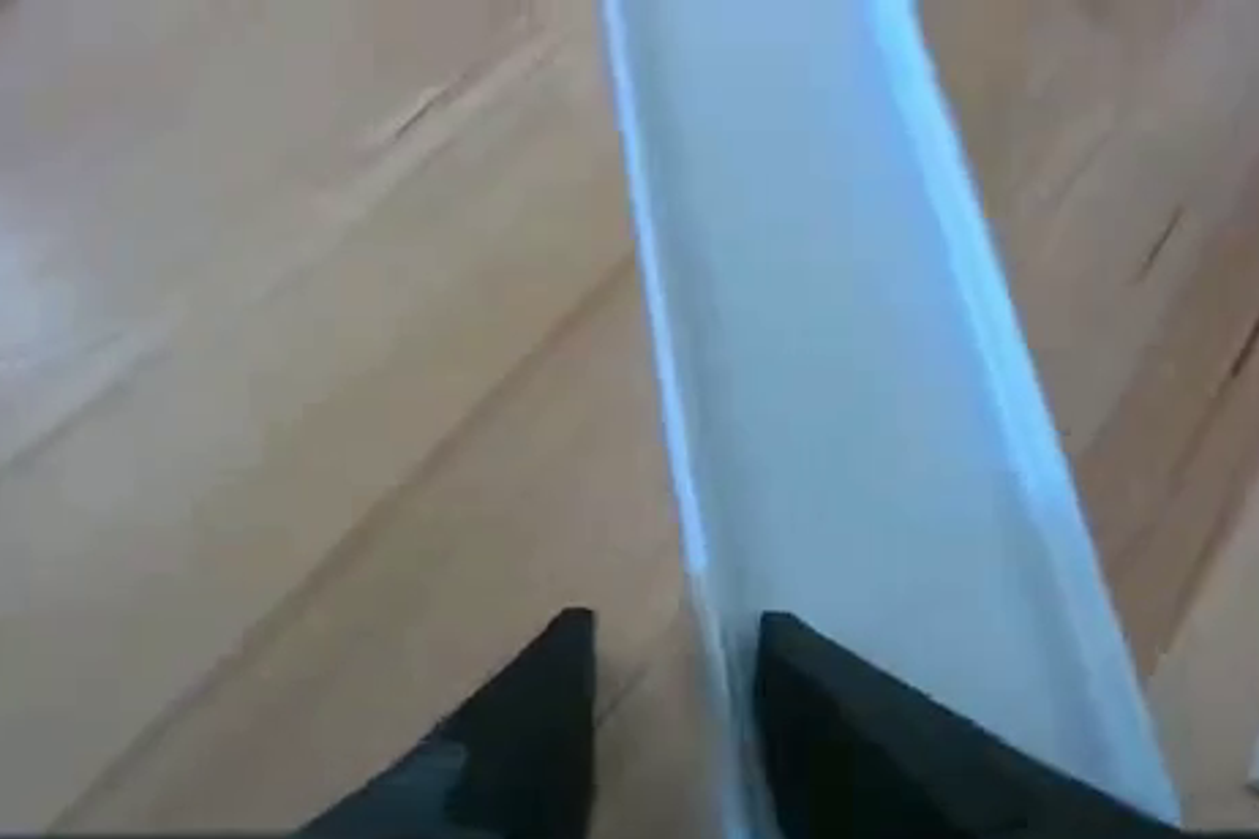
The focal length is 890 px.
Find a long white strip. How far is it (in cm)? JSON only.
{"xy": [867, 458], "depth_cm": 12.7}
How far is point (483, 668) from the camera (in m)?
0.119
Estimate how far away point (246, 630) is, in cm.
11.9
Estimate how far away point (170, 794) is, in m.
0.113
